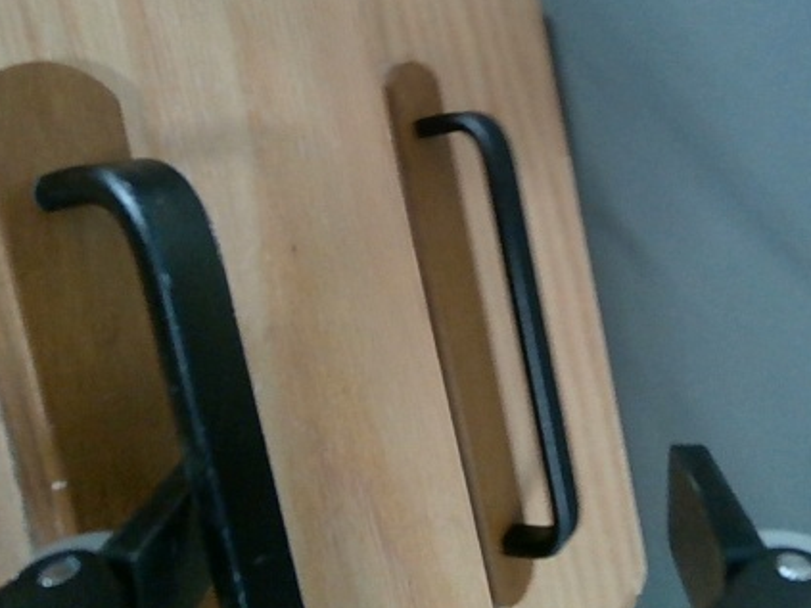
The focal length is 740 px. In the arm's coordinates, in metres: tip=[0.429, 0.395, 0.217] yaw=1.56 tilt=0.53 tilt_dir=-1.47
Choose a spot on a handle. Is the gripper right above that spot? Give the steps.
Handle: pixel (526, 539)
Spot straight below the gripper: (443, 458)
Gap right in the image ~ -0.035 m, ignoring height (the point only appears right of the landing spot because of the viewpoint)
Gap up in the image ~ -0.093 m
Image right, in the arm's axes = (cos(yaw), sin(yaw)) = (cos(1.56), sin(1.56)) = (0.011, 1.000)
Image up, in the arm's axes = (-sin(yaw), cos(yaw)) = (-1.000, 0.011)
Move = gap right * image right + gap up * image up = -0.035 * (0.011, 1.000) + (-0.093) * (-1.000, 0.011) = (0.093, -0.036) m
Target = tip + move = (0.429, 0.395) + (0.093, -0.036) = (0.522, 0.359) m
Distance to move = sqrt(0.093**2 + (-0.036)**2) = 0.100 m
Lined up (within 0.02 m)? 0.100 >= 0.02, so no
